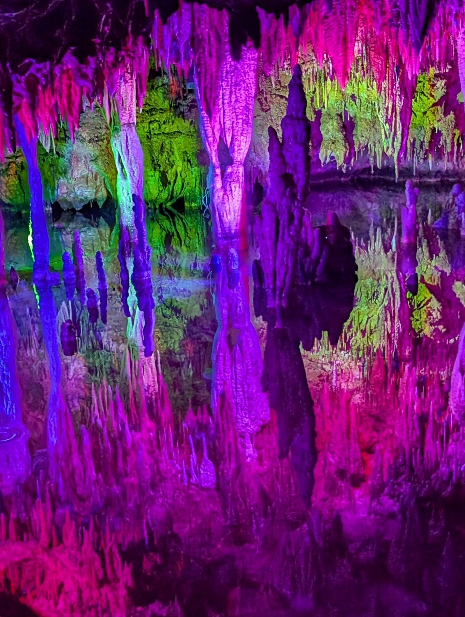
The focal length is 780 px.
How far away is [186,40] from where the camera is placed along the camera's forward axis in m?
2.96

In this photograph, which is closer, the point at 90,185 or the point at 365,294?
the point at 365,294

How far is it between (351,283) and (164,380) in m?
2.43

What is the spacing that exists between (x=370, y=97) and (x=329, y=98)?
78cm

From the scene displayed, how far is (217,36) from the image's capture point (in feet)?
9.04

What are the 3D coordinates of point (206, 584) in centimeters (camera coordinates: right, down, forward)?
(-6, 57, 158)

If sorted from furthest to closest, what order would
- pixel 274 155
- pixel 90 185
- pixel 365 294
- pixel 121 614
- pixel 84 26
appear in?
pixel 90 185, pixel 274 155, pixel 365 294, pixel 84 26, pixel 121 614

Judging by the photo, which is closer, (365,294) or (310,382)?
(310,382)

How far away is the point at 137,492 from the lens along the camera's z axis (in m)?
2.07

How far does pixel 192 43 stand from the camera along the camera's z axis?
291cm

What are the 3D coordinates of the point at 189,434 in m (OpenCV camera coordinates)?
(-0.14, 0.41, 2.49)

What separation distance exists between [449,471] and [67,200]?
8.46 metres

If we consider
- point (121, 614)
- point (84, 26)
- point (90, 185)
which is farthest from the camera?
point (90, 185)

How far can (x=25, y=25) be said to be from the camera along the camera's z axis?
1.96m

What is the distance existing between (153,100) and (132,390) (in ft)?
19.0

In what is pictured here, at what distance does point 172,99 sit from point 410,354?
5057 millimetres

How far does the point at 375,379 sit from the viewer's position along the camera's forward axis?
2.95 meters

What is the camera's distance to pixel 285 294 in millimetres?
5316

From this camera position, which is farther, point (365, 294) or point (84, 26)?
point (365, 294)

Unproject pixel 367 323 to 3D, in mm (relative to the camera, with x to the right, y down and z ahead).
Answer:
(683, 80, 3975)

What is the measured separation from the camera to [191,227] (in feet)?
30.8

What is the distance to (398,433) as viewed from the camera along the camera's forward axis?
238cm

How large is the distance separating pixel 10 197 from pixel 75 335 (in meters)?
4.05
